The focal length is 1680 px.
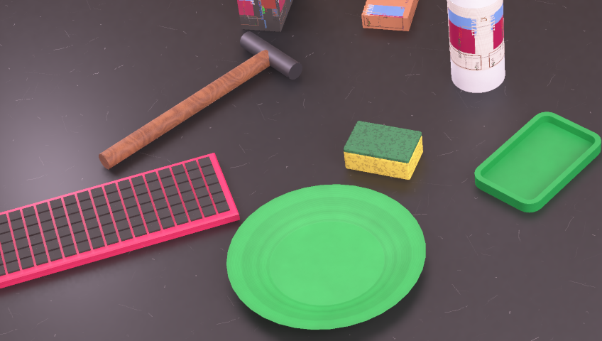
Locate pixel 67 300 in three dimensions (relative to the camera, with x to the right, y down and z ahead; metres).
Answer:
(-0.299, 0.167, 2.151)

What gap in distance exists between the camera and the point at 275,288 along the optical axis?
2.121 meters

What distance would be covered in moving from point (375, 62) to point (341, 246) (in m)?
0.375

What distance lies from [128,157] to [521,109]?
0.551 m

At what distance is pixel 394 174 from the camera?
2.248 meters

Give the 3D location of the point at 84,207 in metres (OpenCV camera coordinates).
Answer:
(-0.290, 0.050, 2.249)

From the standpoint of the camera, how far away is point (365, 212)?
7.205ft

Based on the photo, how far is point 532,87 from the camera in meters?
2.357

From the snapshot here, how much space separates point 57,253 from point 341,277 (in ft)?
1.235

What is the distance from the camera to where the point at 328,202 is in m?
2.214

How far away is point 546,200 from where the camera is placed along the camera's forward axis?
2186mm

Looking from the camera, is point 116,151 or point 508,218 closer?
point 508,218

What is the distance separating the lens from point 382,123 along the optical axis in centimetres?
233.5

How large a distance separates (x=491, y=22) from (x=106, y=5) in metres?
0.649

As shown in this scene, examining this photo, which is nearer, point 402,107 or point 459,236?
point 459,236

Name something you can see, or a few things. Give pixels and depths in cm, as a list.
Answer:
- keyboard (113, 219): 223.2 cm
- sponge (383, 150): 224.0 cm

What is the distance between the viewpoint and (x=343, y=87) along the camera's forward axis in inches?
94.48
